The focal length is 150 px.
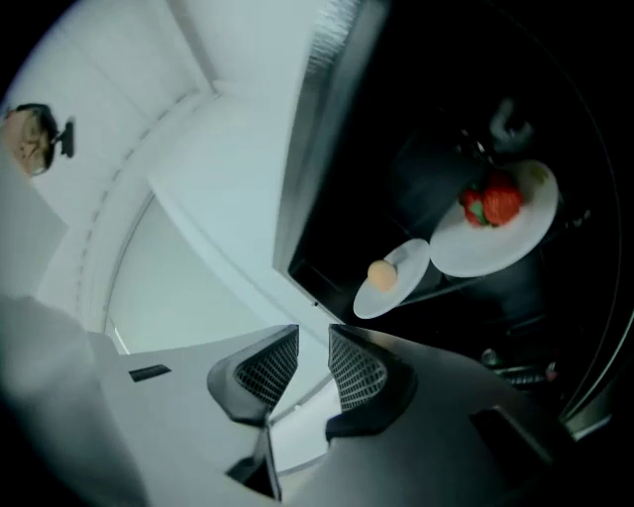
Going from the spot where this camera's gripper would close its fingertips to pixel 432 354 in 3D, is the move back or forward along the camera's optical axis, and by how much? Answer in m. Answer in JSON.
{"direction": "back", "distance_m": 0.056}

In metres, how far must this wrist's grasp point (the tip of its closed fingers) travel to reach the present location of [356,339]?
0.040

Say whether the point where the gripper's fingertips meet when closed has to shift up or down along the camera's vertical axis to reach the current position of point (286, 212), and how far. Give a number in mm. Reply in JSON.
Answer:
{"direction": "up", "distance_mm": 92}

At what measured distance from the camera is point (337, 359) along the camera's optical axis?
0.094 m

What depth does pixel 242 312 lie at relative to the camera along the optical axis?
77.8cm

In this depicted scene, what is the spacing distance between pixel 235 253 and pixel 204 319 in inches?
20.93

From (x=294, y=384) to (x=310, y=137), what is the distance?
1131 mm

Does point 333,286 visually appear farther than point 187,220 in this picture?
No

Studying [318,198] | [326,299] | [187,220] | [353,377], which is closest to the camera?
[353,377]

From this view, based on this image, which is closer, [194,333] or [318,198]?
[318,198]

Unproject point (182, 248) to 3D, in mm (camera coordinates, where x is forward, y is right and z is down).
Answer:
(831, -922, -25)

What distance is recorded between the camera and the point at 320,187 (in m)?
0.103

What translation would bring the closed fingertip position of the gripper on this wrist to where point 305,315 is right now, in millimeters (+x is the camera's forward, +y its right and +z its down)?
(541, -42, 236)

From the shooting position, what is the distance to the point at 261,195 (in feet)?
2.342

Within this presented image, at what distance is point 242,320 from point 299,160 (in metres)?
0.923

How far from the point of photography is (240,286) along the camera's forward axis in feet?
2.173

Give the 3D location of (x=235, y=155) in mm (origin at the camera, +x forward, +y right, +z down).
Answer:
(749, -490, -580)

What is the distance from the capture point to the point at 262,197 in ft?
2.339

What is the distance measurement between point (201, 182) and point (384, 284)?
1070 mm

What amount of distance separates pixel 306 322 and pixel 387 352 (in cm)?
64.8

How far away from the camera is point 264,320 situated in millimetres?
643

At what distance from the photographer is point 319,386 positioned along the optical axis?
0.737 meters

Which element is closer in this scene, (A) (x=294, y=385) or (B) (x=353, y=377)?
(B) (x=353, y=377)

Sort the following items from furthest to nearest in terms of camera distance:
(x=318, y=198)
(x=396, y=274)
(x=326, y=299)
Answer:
(x=326, y=299), (x=396, y=274), (x=318, y=198)

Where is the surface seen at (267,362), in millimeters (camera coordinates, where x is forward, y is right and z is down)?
(70, -27, 62)

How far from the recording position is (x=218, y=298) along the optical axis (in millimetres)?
788

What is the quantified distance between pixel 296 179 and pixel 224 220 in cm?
76.5
